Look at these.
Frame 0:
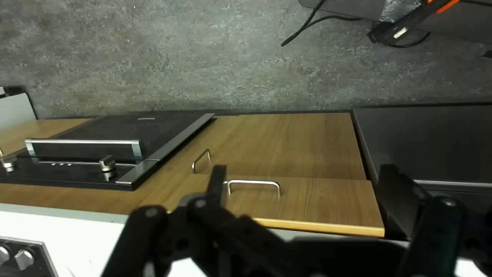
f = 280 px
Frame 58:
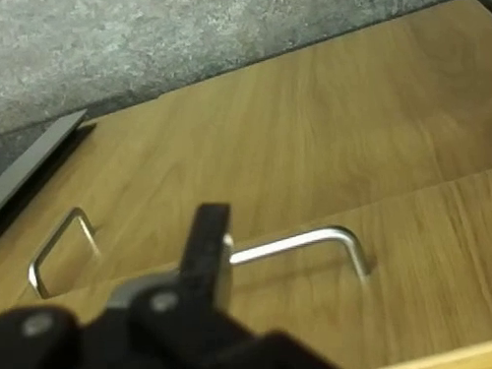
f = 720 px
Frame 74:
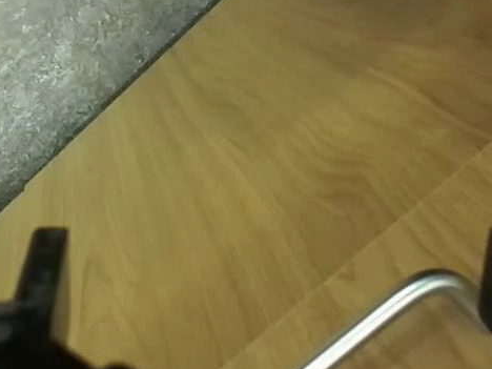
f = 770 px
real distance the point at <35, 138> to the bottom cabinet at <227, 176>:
504 mm.
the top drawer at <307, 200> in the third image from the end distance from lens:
536 mm.
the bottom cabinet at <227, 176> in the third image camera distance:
536 mm.
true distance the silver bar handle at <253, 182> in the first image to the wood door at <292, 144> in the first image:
335 mm.
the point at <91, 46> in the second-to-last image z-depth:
1119 mm.
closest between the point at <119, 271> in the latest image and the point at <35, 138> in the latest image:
The point at <119, 271> in the latest image.
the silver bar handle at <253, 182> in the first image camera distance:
566 mm.
